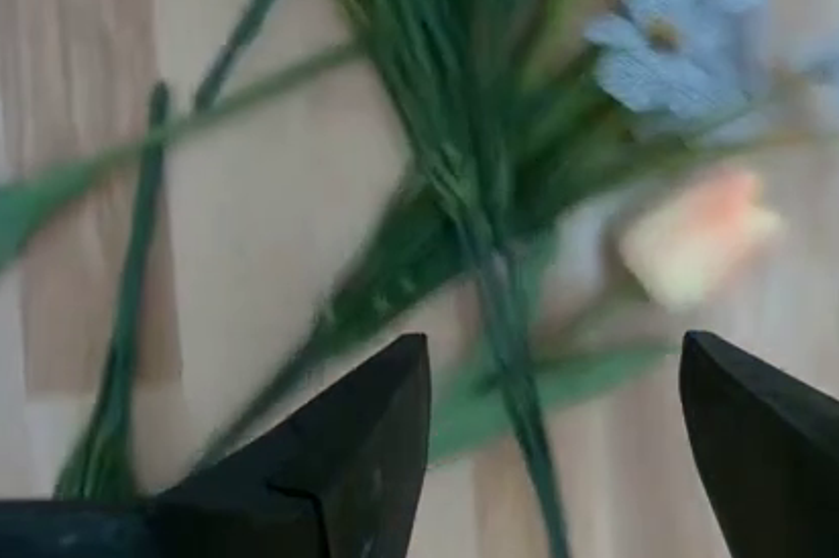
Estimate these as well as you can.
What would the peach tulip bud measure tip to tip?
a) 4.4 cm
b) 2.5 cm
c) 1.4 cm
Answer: a)
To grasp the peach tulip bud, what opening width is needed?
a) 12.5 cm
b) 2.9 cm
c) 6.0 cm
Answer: b)
